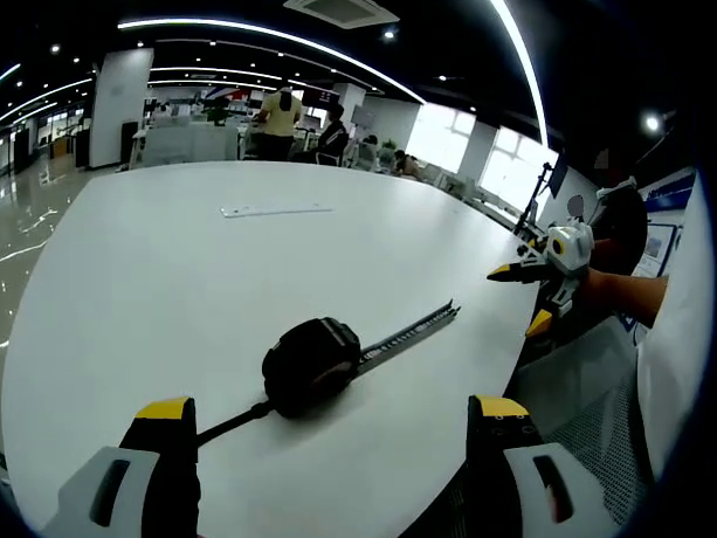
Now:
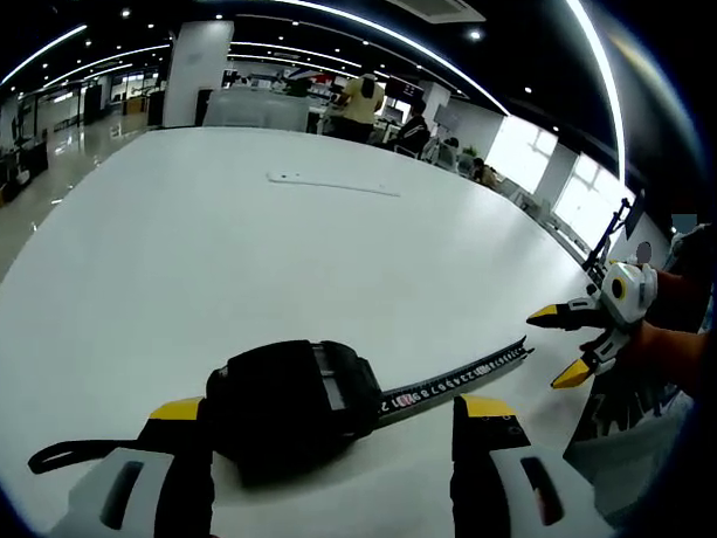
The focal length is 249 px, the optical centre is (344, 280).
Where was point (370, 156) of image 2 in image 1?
[298, 174]
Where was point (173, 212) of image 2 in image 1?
[158, 258]
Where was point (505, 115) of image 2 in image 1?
[422, 104]
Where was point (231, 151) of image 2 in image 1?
[180, 192]
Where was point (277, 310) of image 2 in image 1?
[270, 316]
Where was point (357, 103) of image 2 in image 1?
[276, 117]
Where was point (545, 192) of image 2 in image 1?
[468, 169]
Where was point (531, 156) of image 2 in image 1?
[450, 138]
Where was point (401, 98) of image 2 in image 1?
[318, 106]
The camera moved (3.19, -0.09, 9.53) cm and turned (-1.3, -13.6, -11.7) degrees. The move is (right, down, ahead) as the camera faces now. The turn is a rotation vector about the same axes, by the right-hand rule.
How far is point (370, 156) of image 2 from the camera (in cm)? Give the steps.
In image 1: (298, 174)
Lens distortion: too large to triangulate
Depth by eye ≈ 77.8 cm
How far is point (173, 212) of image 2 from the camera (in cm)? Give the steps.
In image 1: (158, 258)
Lens distortion: too large to triangulate
Depth by eye ≈ 26.3 cm
